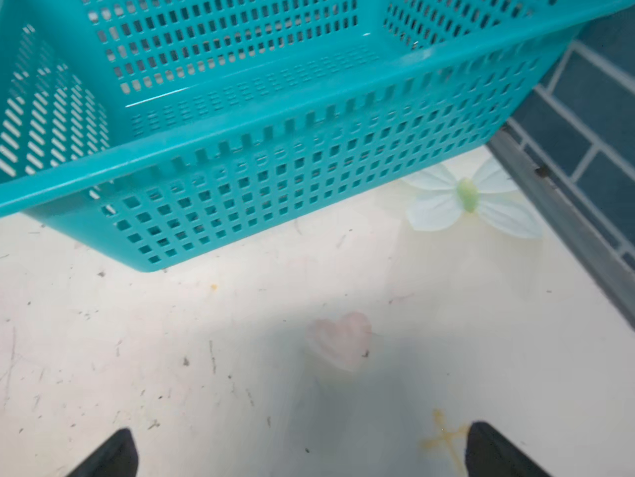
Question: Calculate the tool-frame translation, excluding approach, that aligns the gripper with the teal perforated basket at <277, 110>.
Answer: Left: 7 mm and up: 74 mm.

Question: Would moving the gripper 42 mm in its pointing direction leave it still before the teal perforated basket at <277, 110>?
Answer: Yep.

